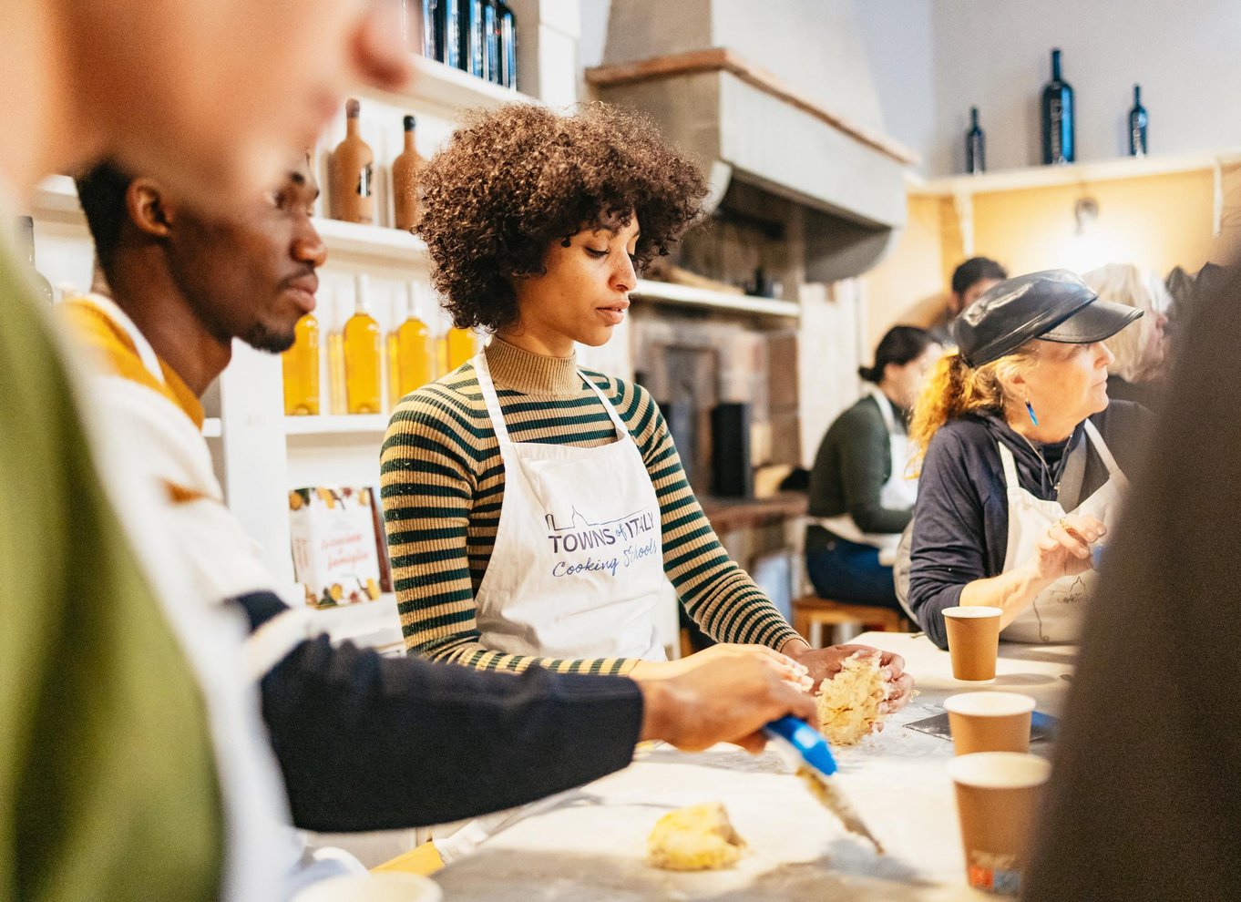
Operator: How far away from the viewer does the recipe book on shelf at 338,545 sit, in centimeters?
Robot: 316.6 centimeters
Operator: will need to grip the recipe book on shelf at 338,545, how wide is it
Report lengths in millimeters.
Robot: 176 millimeters
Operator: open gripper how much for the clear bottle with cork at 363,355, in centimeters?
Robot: 7.3 centimeters
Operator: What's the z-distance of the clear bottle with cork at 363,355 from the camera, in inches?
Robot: 128.3 inches
